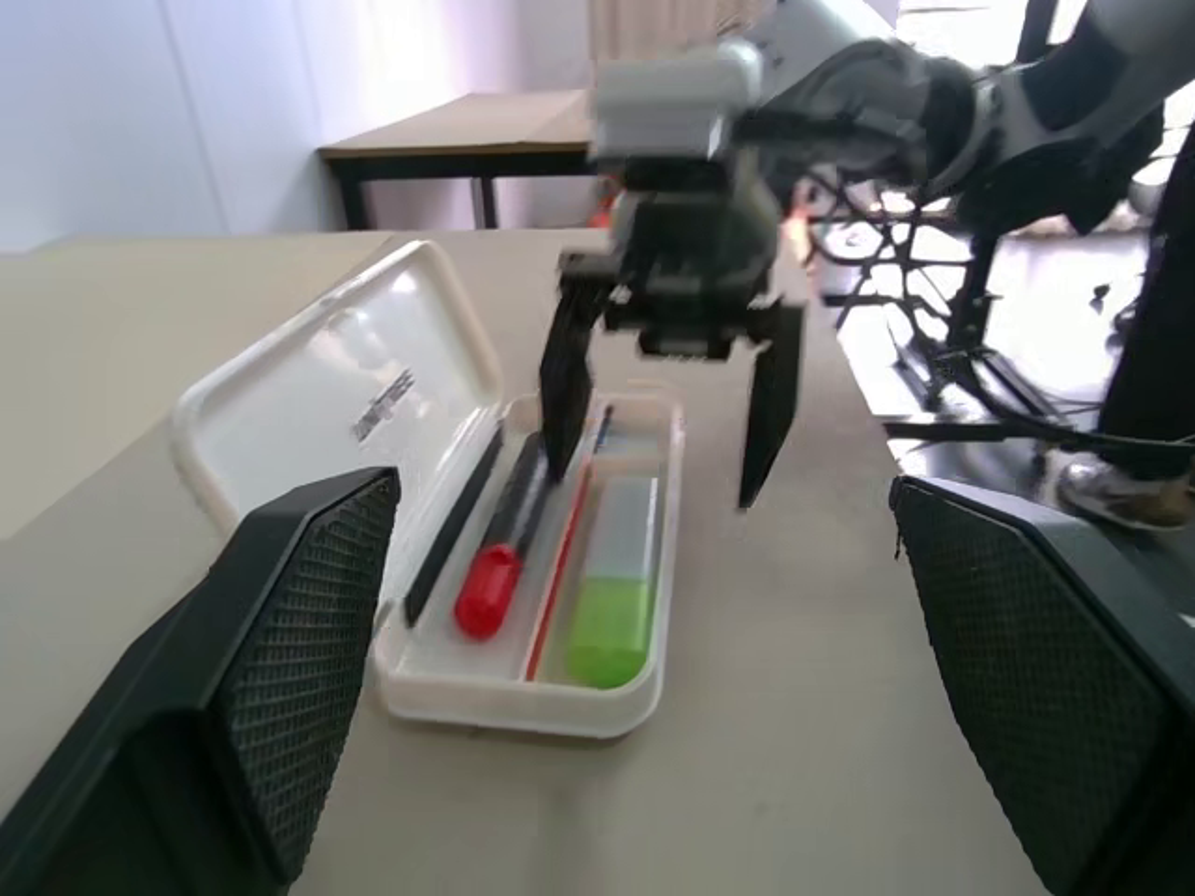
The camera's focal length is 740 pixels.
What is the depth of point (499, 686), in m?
0.199
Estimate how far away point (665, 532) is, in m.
0.260
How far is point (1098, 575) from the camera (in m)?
0.067
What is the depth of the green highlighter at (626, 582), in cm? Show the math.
True size ≈ 2.3 cm
Edges: (583, 574), (653, 588)
Size in pixels = √((653 − 583)² + (588 − 574)²) = 71 px
Distance = focal length × true size ÷ size in pixels = 740 × 2.3 ÷ 71 = 24.0 cm
